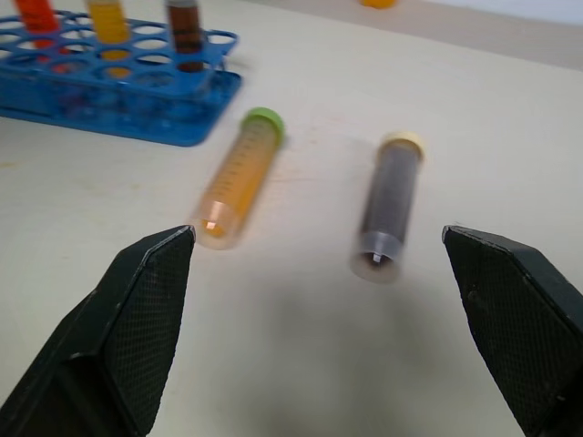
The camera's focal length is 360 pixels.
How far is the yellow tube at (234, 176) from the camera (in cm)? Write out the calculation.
Actual span ≈ 2.8 cm
Edge pixels: (220, 169), (259, 188)
Span in the image = √((259 - 220)² + (188 - 169)²) = 43 px
Distance from the camera = focal length · actual span / span in the image = 360 · 2.8 / 43 = 23.4 cm
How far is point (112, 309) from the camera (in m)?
0.061
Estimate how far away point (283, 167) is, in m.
0.270
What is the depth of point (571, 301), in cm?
6.2
